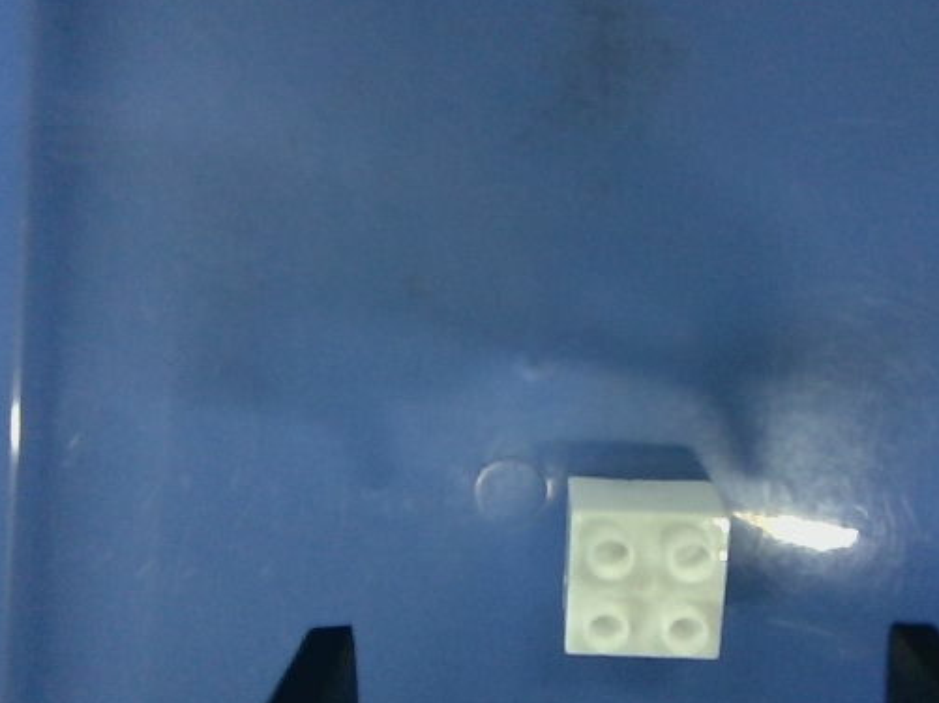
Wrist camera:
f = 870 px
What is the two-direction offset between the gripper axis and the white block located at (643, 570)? Right by 0.5 centimetres and up by 0.7 centimetres
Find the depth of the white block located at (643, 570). 17.3 centimetres
